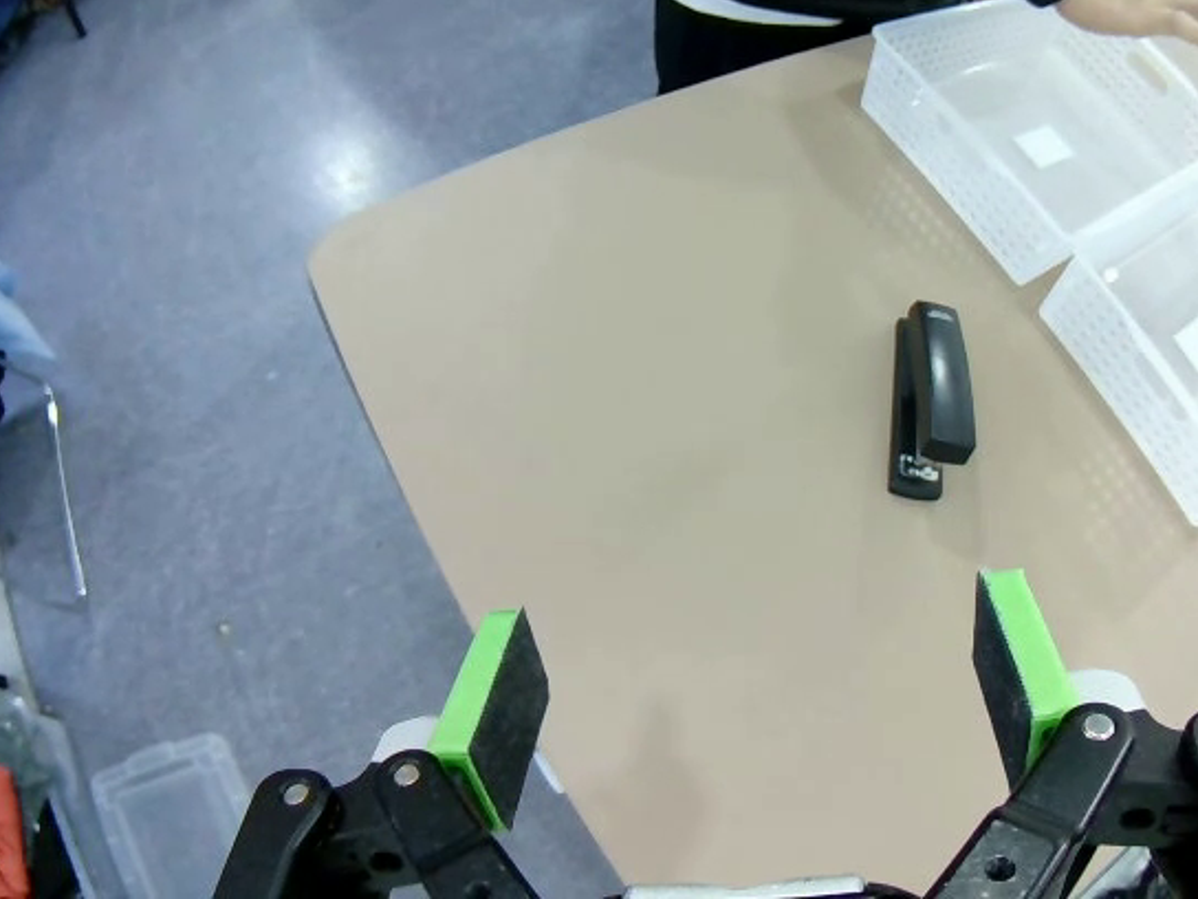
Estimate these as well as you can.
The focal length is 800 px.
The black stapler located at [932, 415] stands 58 mm high.
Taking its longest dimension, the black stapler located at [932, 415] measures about 118 mm.
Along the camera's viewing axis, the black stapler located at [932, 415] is 419 mm out.
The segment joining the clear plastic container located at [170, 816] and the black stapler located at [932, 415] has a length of 1333 mm.
